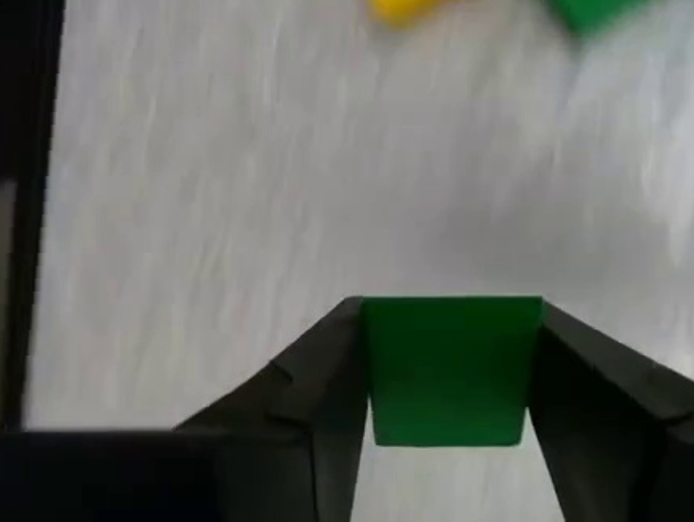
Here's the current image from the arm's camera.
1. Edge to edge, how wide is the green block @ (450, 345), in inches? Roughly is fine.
1 in
